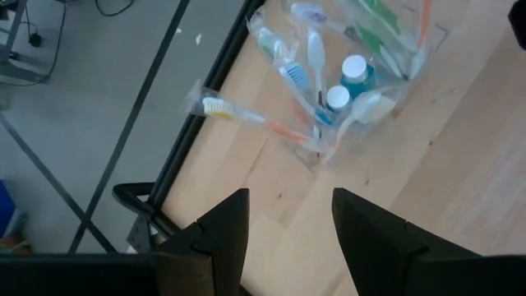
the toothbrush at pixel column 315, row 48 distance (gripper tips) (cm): 14.9
